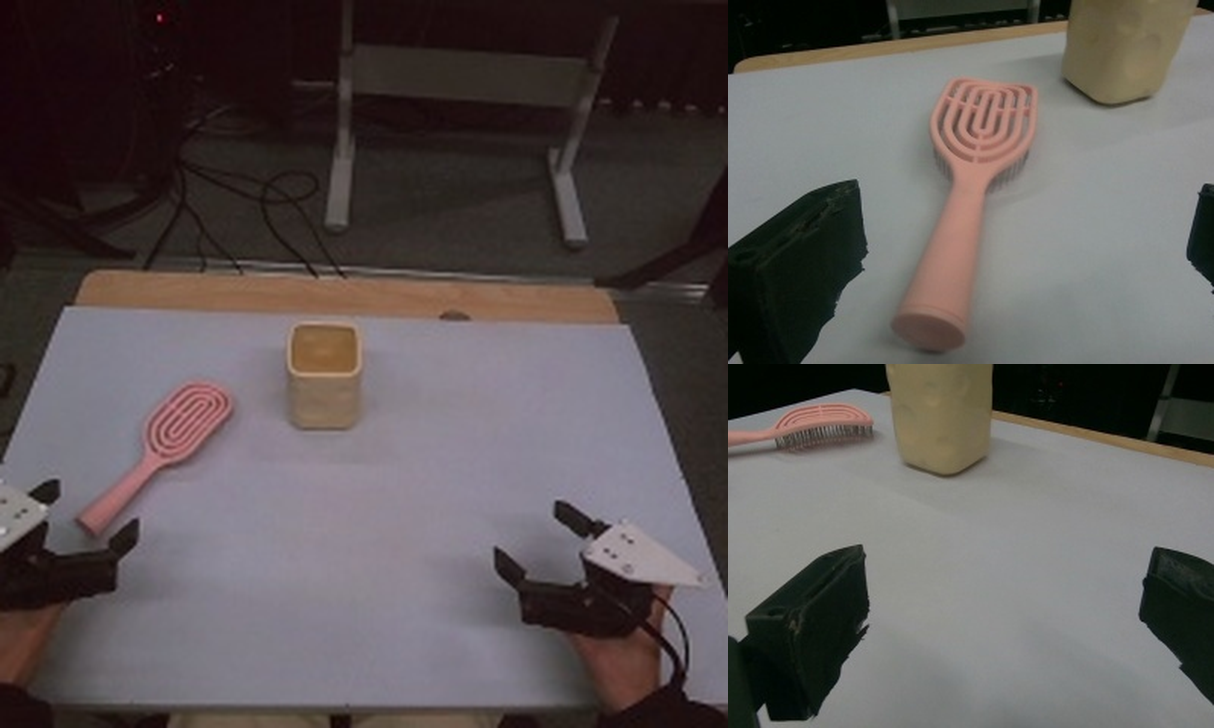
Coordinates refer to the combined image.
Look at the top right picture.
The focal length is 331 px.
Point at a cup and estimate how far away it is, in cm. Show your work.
Position in the image: (1120, 45)
Endpoints: (1064, 53), (1176, 53)
Size in the image = 1176 - 1064 = 112 px
Physical size ≈ 10.0 cm
Depth = focal length × physical size / size in the image = 331 × 10.0 / 112 = 29.6 cm
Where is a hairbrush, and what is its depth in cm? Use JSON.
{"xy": [971, 200], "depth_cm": 18.6}
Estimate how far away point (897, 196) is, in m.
0.221
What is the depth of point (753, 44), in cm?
128.4
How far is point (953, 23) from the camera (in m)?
1.681
